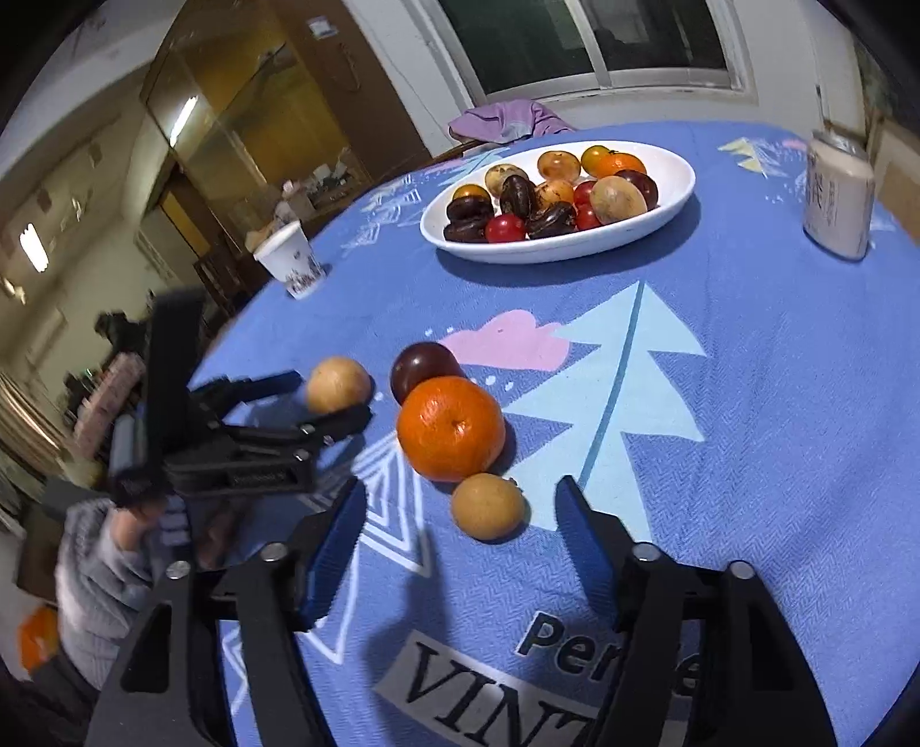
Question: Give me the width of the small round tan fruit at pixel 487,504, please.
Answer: 3.0 cm

